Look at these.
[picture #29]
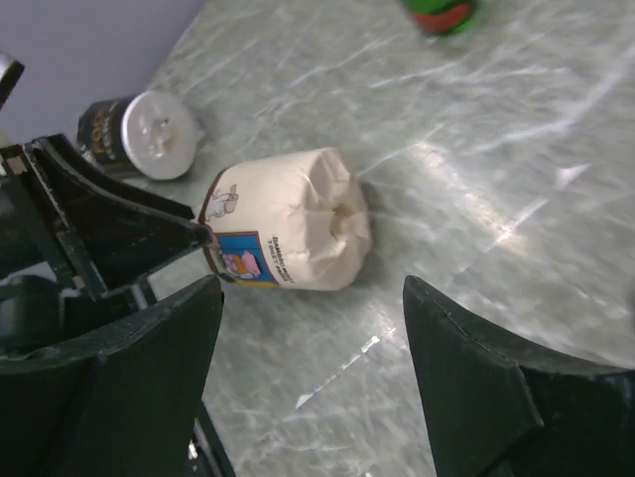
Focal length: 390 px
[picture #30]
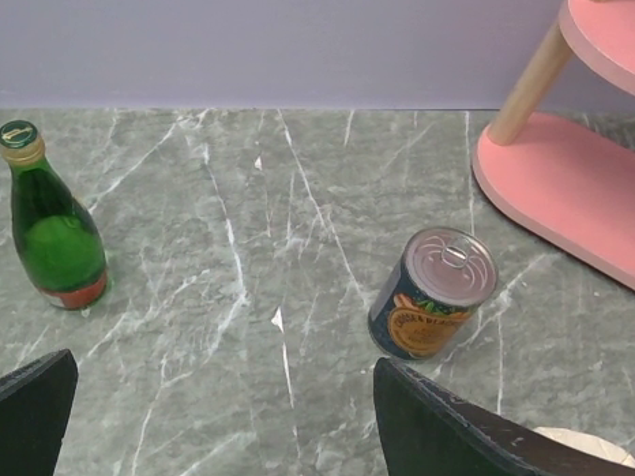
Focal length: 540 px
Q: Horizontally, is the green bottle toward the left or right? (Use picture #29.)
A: Right.
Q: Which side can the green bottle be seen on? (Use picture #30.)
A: Left.
